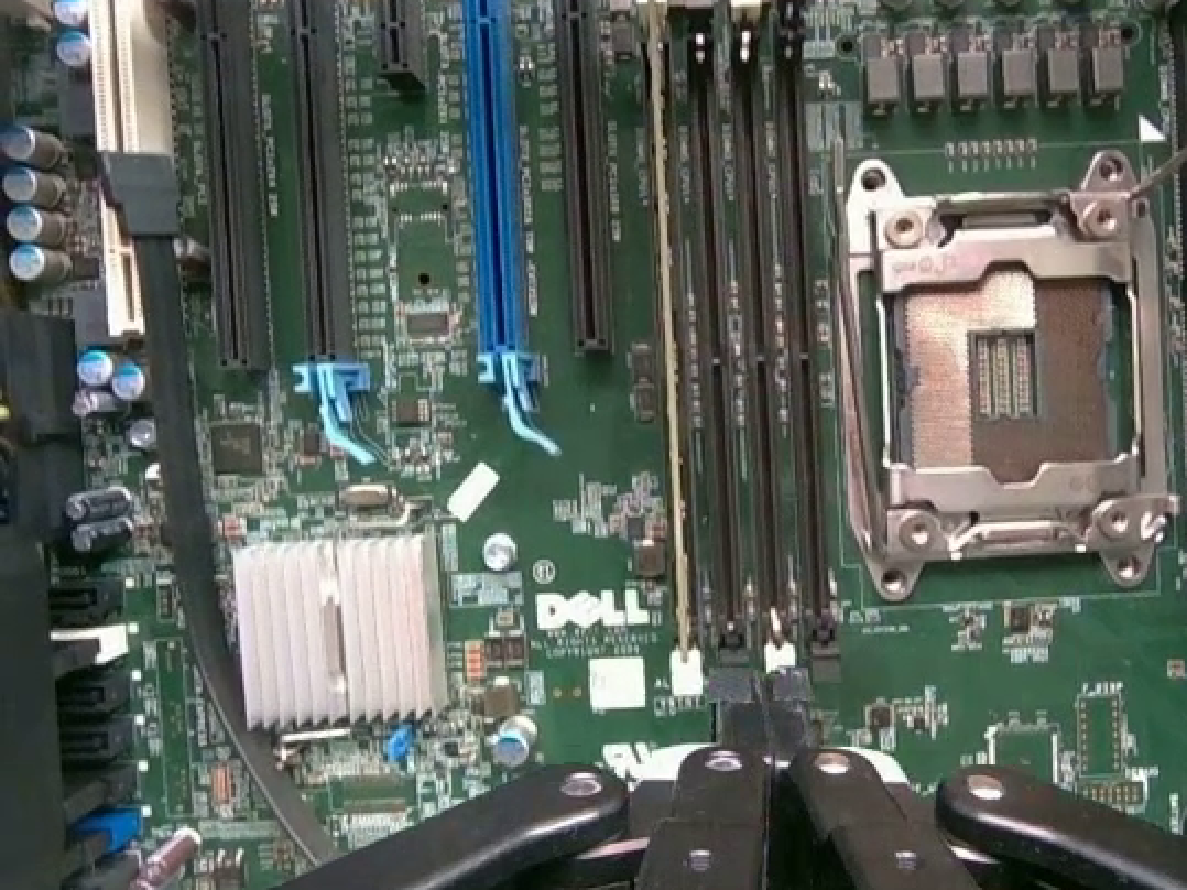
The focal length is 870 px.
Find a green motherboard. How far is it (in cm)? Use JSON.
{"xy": [551, 216], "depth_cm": 20.5}
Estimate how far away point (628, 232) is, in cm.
20.5
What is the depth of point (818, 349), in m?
0.20
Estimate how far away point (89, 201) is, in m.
0.20
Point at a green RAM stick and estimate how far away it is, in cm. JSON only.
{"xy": [677, 322], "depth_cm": 20.4}
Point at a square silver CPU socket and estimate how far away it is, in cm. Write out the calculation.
Position in the image: (1007, 375)
Edge pixels: (994, 194), (1014, 552)
Size in the image = sqrt((1014 - 994)^2 + (552 - 194)^2) = 359 px
Actual size: about 8.3 cm
Distance = focal length * actual size / size in the image = 870 * 8.3 / 359 = 20.1 cm
